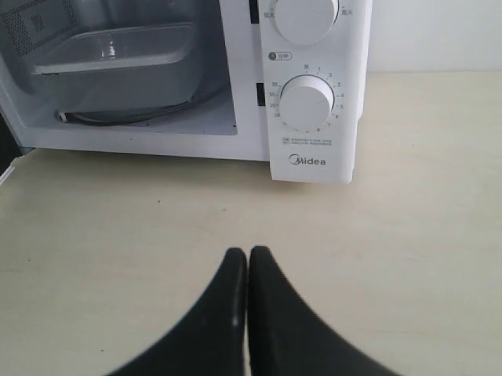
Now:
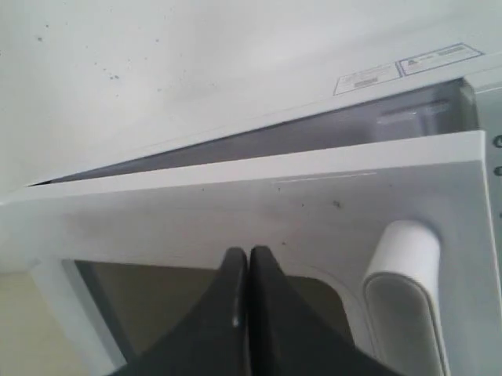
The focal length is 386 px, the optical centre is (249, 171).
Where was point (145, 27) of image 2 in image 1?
out of view
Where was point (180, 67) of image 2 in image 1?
out of view
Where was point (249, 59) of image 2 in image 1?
out of view
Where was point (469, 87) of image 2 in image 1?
out of view
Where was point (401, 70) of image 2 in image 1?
out of view
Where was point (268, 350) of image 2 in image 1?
on the gripper
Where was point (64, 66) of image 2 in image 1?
out of view
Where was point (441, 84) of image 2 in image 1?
out of view
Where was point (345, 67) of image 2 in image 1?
out of view
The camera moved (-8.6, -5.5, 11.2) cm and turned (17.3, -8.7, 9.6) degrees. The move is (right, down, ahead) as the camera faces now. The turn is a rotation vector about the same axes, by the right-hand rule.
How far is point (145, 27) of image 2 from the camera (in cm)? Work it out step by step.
In image 1: out of view, so can't triangulate
Estimated depth ≈ 54.0 cm
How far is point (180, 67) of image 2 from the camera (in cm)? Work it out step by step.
In image 1: out of view, so can't triangulate
Estimated depth ≈ 55.2 cm
